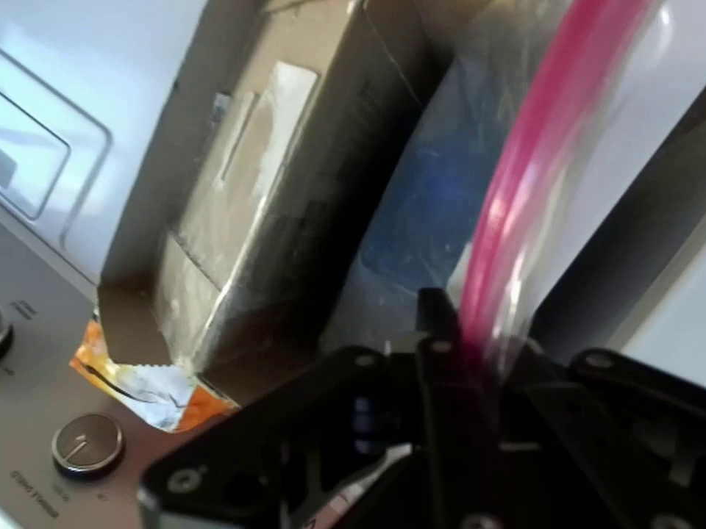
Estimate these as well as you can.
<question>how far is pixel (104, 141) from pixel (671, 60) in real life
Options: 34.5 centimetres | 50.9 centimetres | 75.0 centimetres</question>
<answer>50.9 centimetres</answer>
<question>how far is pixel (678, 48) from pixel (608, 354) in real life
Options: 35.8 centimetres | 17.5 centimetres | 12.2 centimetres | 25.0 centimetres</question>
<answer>35.8 centimetres</answer>
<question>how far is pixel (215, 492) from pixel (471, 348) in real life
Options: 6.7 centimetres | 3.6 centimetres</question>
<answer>6.7 centimetres</answer>
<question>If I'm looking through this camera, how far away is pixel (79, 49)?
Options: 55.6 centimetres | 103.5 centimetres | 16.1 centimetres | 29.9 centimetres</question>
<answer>55.6 centimetres</answer>
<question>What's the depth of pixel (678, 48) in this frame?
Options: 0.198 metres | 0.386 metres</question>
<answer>0.386 metres</answer>
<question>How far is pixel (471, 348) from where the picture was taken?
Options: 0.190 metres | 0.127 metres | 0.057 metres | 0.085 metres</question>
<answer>0.127 metres</answer>
